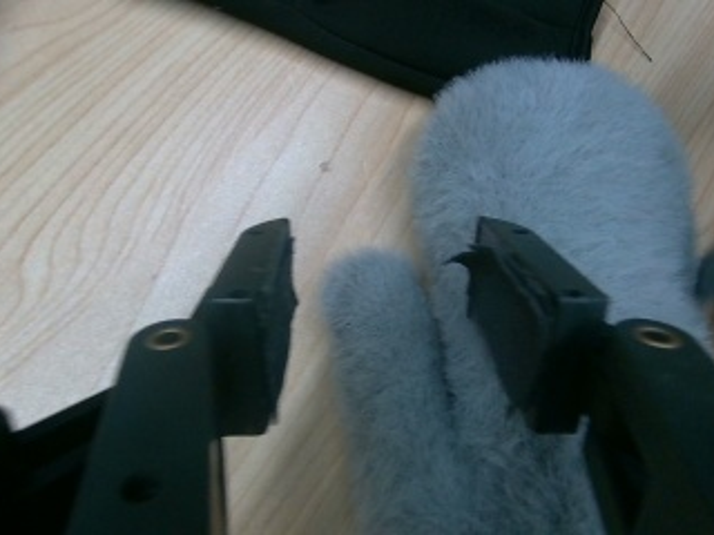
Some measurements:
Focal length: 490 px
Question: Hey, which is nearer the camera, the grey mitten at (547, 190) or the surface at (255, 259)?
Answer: The surface at (255, 259).

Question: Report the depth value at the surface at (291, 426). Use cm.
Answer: Approx. 12.6 centimetres.

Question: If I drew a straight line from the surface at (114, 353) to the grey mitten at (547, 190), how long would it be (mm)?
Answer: Approx. 118 millimetres.

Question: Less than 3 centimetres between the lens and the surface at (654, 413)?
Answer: No.

